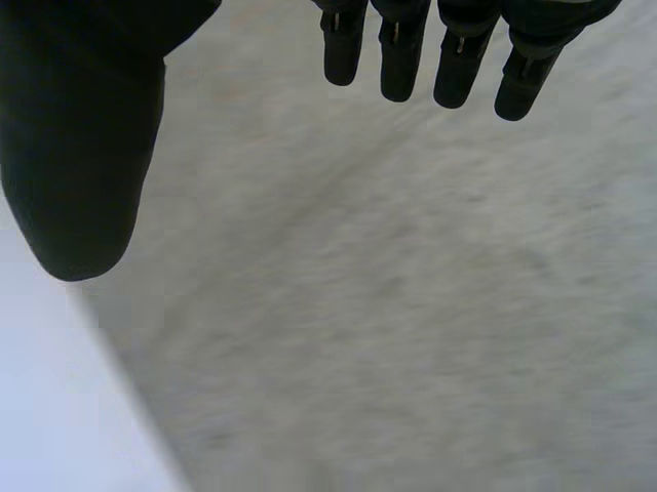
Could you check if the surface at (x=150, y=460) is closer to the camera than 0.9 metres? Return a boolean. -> True
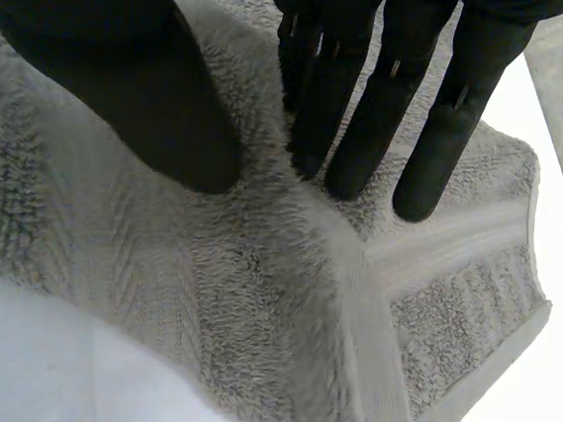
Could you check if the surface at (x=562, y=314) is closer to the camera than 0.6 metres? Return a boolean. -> True
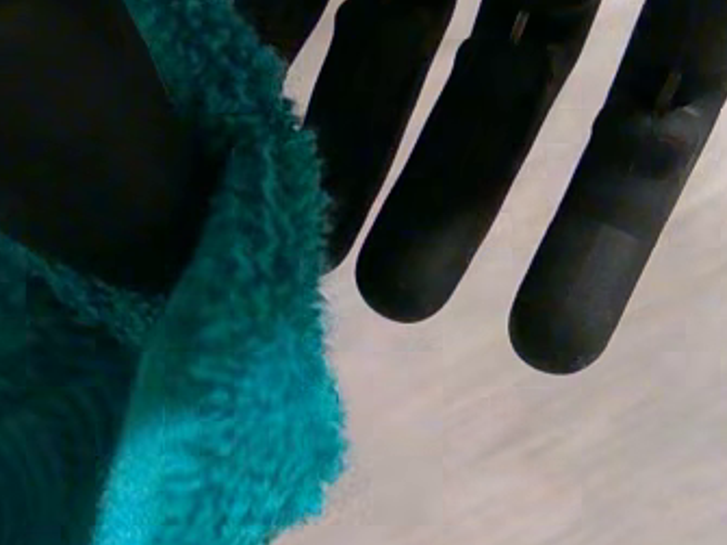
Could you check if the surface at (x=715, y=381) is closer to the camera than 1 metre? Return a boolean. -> True
